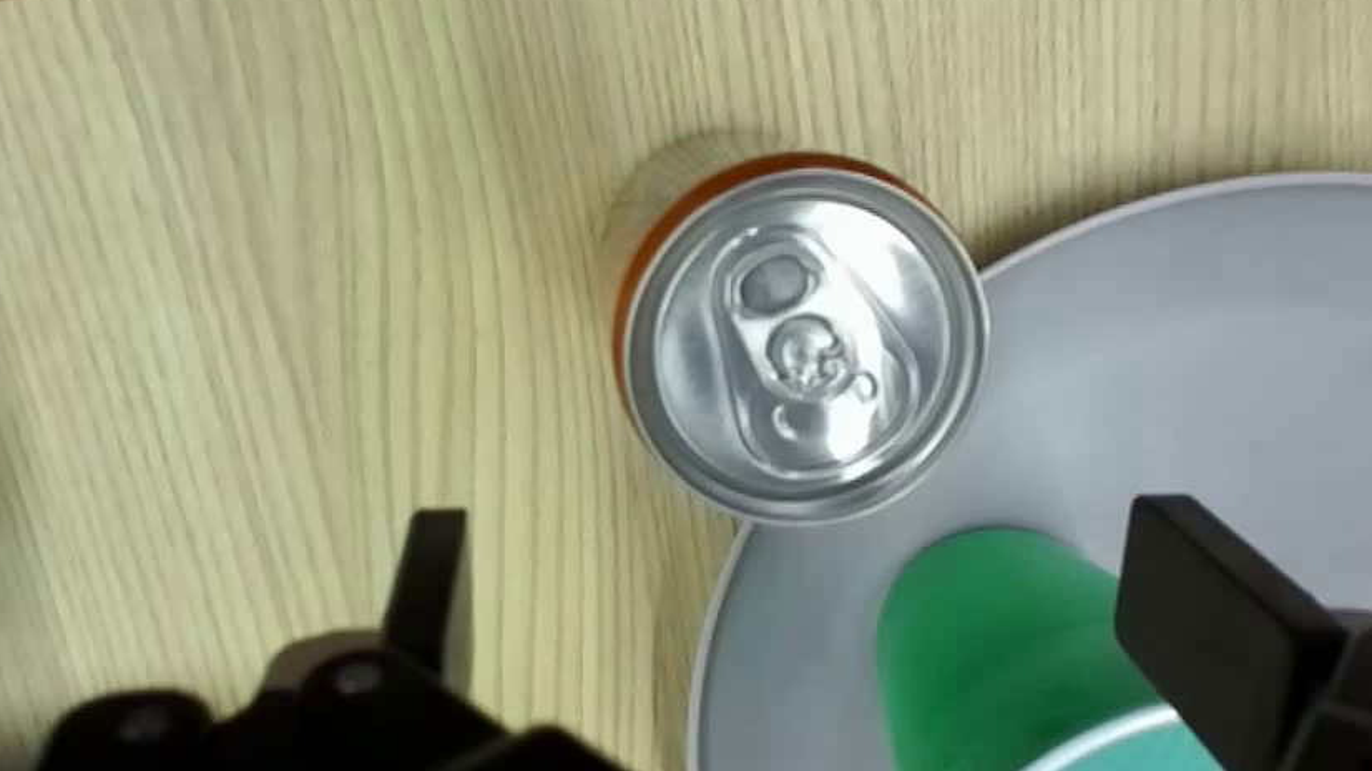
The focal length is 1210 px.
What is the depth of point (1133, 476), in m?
0.288
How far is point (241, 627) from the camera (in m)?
0.303
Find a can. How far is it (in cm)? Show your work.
Position in the image: (798, 333)
Endpoints: (613, 328), (987, 328)
Size in pixels = 987 - 613 = 374 px
Physical size ≈ 5.5 cm
Distance from the camera = focal length · physical size / size in pixels = 1210 · 5.5 / 374 = 17.8 cm
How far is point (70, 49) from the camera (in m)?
0.268
